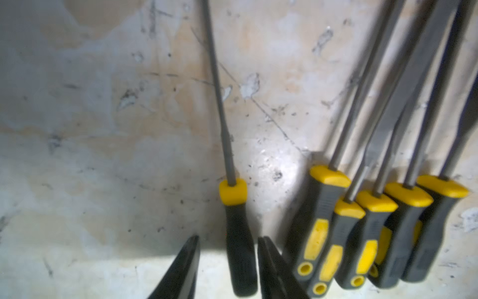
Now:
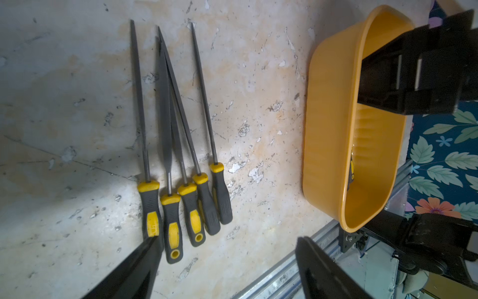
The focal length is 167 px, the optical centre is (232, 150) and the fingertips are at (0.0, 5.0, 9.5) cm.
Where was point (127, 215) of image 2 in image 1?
[276, 204]
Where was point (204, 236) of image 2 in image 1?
[364, 281]
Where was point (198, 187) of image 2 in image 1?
[398, 209]
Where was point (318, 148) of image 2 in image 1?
out of view
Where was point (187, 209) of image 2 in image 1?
[365, 235]
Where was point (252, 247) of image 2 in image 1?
out of view
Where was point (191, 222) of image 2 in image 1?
[361, 256]
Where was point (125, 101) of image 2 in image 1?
[361, 13]
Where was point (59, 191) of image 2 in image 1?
[219, 138]
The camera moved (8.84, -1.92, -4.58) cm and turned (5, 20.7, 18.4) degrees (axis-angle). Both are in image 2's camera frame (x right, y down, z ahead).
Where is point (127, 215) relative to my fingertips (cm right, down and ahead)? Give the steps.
In image 1: (276, 204)
Lens distortion: small
With the camera's turn undone = (276, 204) rotated by (-5, -20.7, -18.4) degrees = (233, 211)
Parallax in x = 233 − 127 = 106 px
Pixels from centre = 233 − 232 = 1 px
Depth = (focal length × move right − pixels from centre × move ahead) ÷ parallax = (167 × 8.84 − 1 × (-4.58)) ÷ 106 = (1476.28 − (-4.58)) ÷ 106 = 1480.86 ÷ 106 = 14.0 cm
Right of the camera ≈ -8.8 cm
Down from the camera ≈ 5.2 cm
From the fingertips = (right, down, depth) − fingertips = (-8.8, 5.2, 14.0) − (0.0, 5.0, 9.5) = (-8.8, 0.2, 4.5) cm
Would the fingertips close on that exact spot? no
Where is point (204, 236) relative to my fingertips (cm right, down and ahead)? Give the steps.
In image 1: (364, 281)
Lens distortion: small
With the camera's turn undone = (364, 281) rotated by (-5, -20.7, -18.4) degrees = (319, 241)
Parallax in x = 319 − 204 = 115 px
Pixels from centre = 319 − 232 = 87 px
Depth = (focal length × move right − pixels from centre × move ahead) ÷ parallax = (167 × 8.84 − 87 × (-4.58)) ÷ 115 = (1476.28 − (-398.46)) ÷ 115 = 1874.74 ÷ 115 = 16.3 cm
Right of the camera ≈ -2.7 cm
Down from the camera ≈ 7.9 cm
From the fingertips = (right, down, depth) − fingertips = (-2.7, 7.9, 16.3) − (0.0, 5.0, 9.5) = (-2.7, 2.9, 6.8) cm
Would the fingertips close on that exact spot? no
